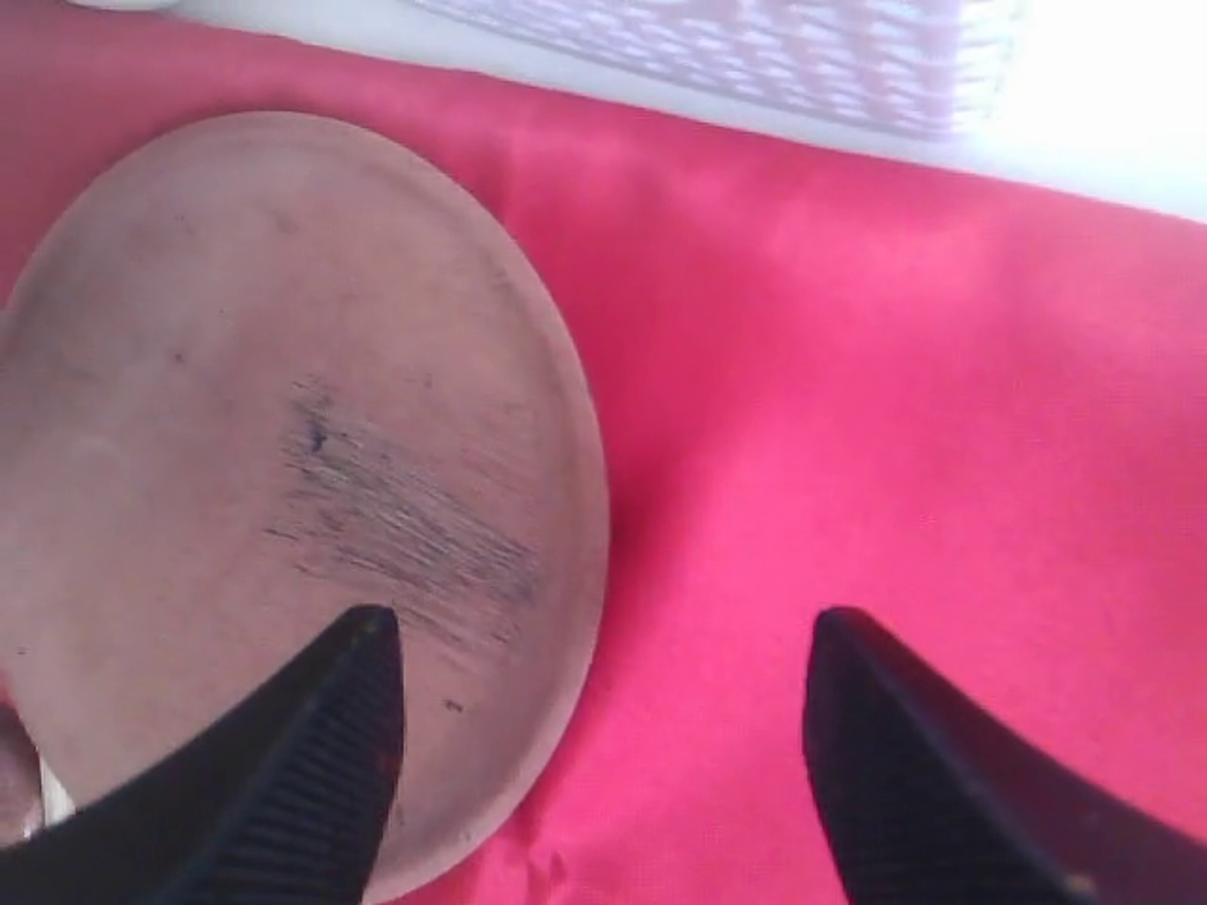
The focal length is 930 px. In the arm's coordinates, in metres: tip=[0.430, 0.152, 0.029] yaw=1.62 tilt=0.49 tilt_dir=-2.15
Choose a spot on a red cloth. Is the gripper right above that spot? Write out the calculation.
Red cloth: at (898, 391)
Going straight down, the gripper lands at: (692, 603)
Gap right in the image ≈ 0.031 m
Gap up in the image ≈ 0.037 m
Image right, in the arm's axes = (cos(yaw), sin(yaw)) = (cos(1.62), sin(1.62)) = (-0.049, 0.999)
Image up, in the arm's axes = (-sin(yaw), cos(yaw)) = (-0.999, -0.049)
Move = gap right × image right + gap up × image up = 0.031 × (-0.049, 0.999) + 0.037 × (-0.999, -0.049) = (-0.038, 0.029) m
Target = tip + move = (0.430, 0.152) + (-0.038, 0.029) = (0.392, 0.181) m
Length of the move = √((-0.038)² + 0.029²) = 0.048 m
Lined up (within 0.02 m)? 0.048 ≥ 0.02, so no
